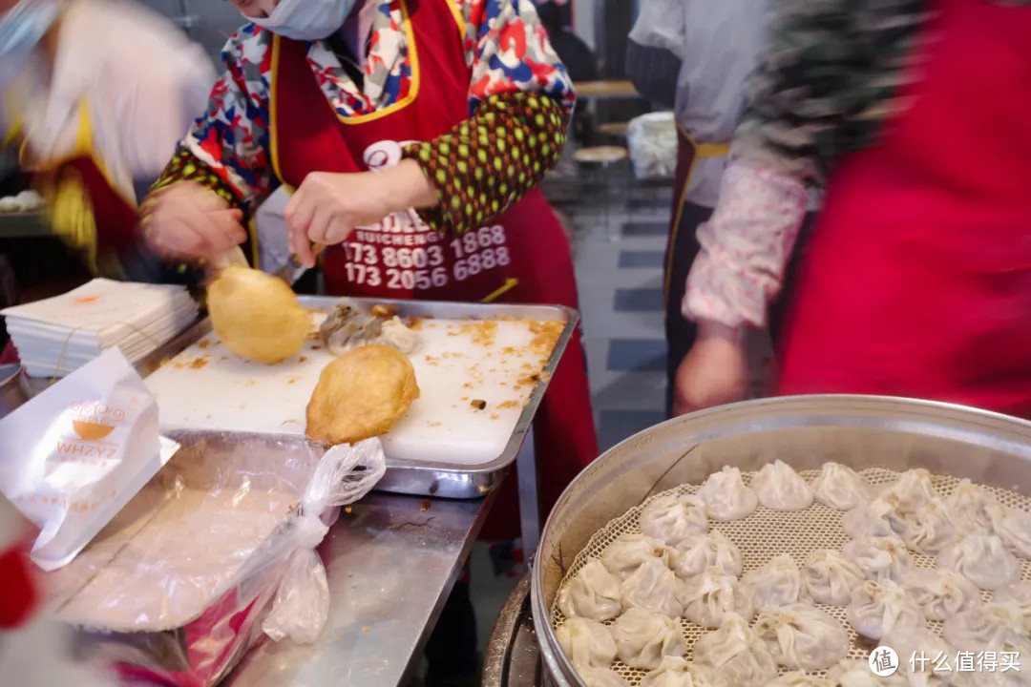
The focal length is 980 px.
**Of the two, the polka dot sleeve at <491, 159> and the fried food on tray at <361, 394>, which is closest to the camera?**
The fried food on tray.

**Along its longest axis, how long is the fried food on tray at <361, 394>? Use millimetres. Roughly is fine. Say it as you would aloud.**
One hundred seventeen millimetres.

**How wide is the clear plastic bag at <653, 145> from the gripper's point of view? Use millimetres. Roughly is fine. Say it as you would aloud.**
Two hundred fifteen millimetres.

**Not the length, the width: how wide is the fried food on tray at <361, 394>? Use millimetres. Roughly is fine. Say it as you would aloud.**
Eighty-three millimetres.

